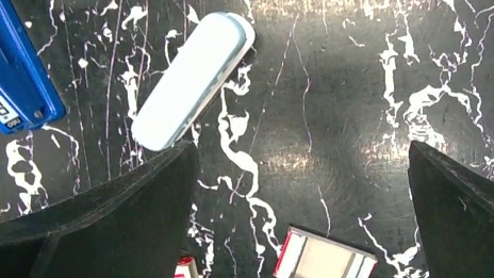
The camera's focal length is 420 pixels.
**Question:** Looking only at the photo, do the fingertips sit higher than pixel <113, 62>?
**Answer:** no

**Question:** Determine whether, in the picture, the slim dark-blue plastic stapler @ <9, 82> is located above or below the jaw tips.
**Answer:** above

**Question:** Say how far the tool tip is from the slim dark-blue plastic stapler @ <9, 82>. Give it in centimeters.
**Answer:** 24.0

